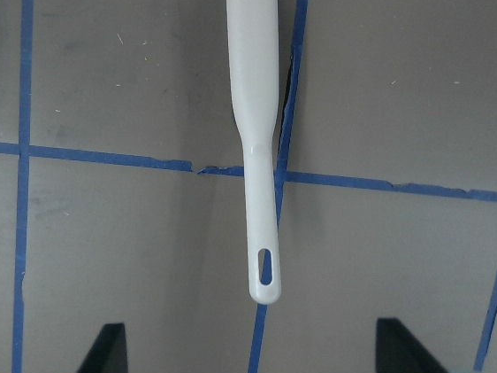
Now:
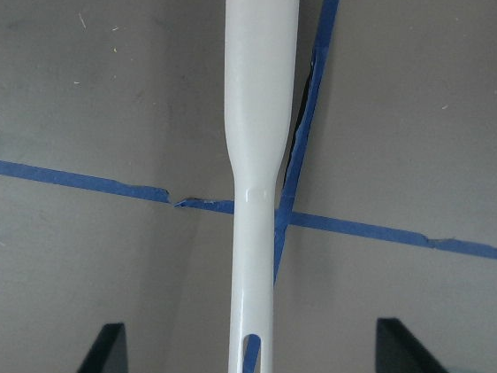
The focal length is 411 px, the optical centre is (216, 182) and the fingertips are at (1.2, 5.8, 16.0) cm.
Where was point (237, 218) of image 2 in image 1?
[246, 168]
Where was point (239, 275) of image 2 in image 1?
[251, 208]
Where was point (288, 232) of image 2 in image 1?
[285, 187]
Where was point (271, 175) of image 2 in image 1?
[268, 135]
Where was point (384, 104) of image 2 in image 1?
[348, 84]
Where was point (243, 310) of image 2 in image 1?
[256, 233]
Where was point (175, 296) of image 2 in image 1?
[202, 245]
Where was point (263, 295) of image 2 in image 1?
[270, 222]
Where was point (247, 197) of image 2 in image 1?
[252, 151]
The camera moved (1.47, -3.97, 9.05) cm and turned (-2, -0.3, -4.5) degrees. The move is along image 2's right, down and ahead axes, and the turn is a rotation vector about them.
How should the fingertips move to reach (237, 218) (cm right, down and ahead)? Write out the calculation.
Match in image 1: (246, 168)
Lens distortion: small
Corrected for the turn = (246, 168) rotated by (2, 0.3, 4.5) degrees = (250, 156)
Shift in y = 156 - 218 = -62 px
Pixels from centre = 156 - 182 = -26 px
Depth = (focal length * move down - pixels from centre * move ahead) / shift = (411 * (-3.97) - (-26) * 9.05) / (-62) = (-1631.67 - (-235.3)) / (-62) = -1396.37 / (-62) = 22.5 cm
Right of the camera = (x - centre x) * depth / focal length = (237 - 216) * 22.5 / 411 = 1.1 cm
Down from the camera = (y - centre y) * depth / focal length = (218 - 182) * 22.5 / 411 = 2.0 cm
Offset = (right, down, depth) - fingertips = (1.1, 2.0, 22.5) - (1.2, 5.8, 16.0) = (-0.1, -3.8, 6.5) cm
If I closed now, would that point be between the fingertips? no
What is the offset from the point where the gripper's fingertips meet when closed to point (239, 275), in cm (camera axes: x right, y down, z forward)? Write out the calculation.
Match in image 1: (251, 208)
Lens distortion: small
Corrected for the turn = (251, 208) rotated by (2, 0.3, 4.5) degrees = (252, 196)
Shift in y = 196 - 275 = -79 px
Pixels from centre = 196 - 182 = 14 px
Depth = (focal length * move down - pixels from centre * move ahead) / shift = (411 * (-3.97) - 14 * 9.05) / (-79) = (-1631.67 - 126.7) / (-79) = -1758.37 / (-79) = 22.3 cm
Right of the camera = (x - centre x) * depth / focal length = (239 - 216) * 22.3 / 411 = 1.2 cm
Down from the camera = (y - centre y) * depth / focal length = (275 - 182) * 22.3 / 411 = 5.0 cm
Offset = (right, down, depth) - fingertips = (1.2, 5.0, 22.3) - (1.2, 5.8, 16.0) = (0.0, -0.8, 6.3) cm
If I closed now, would that point be between the fingertips? no
